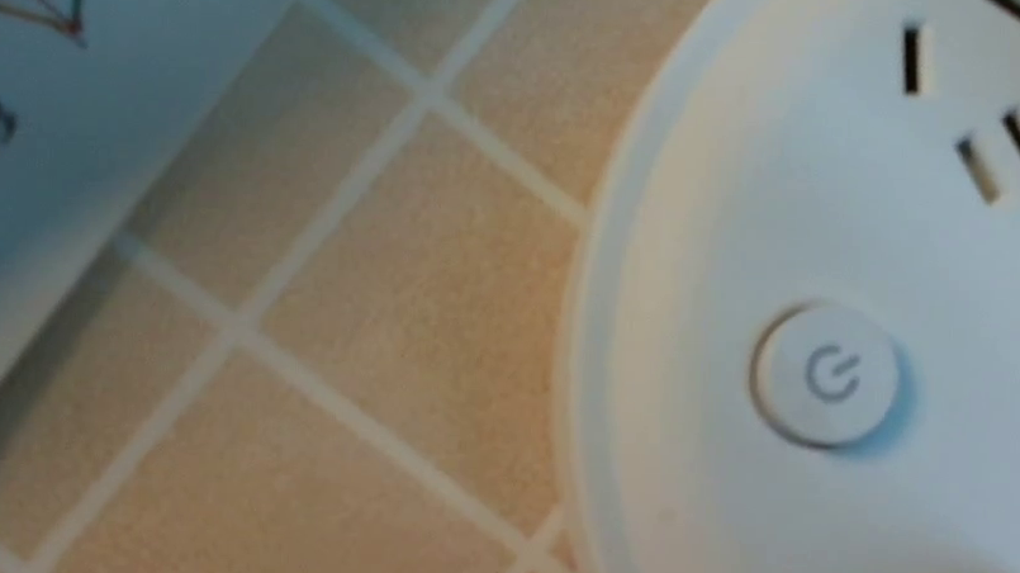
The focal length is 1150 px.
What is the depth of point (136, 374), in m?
0.141
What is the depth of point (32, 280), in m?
0.139
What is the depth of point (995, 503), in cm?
12.4
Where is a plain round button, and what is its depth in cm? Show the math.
Pixel: (824, 360)
Edges: (754, 375), (898, 375)
Apparent size = 898 - 754 = 144 px
Real size ~ 1.6 cm
Distance from the camera = focal length * real size / apparent size = 1150 * 1.6 / 144 = 12.8 cm
